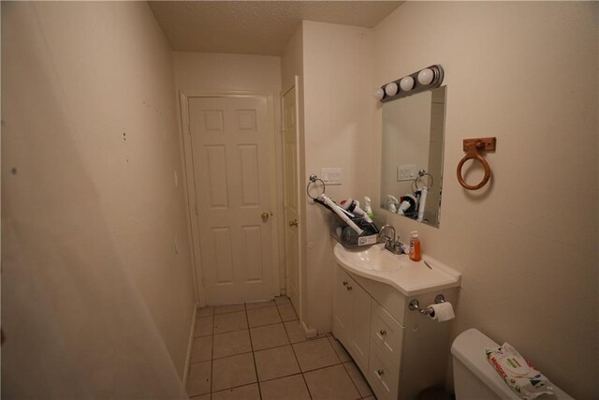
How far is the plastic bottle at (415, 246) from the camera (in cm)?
157.6
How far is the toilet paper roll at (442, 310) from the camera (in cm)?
121.7
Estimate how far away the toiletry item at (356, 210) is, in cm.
187.4
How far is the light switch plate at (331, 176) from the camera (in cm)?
198.5
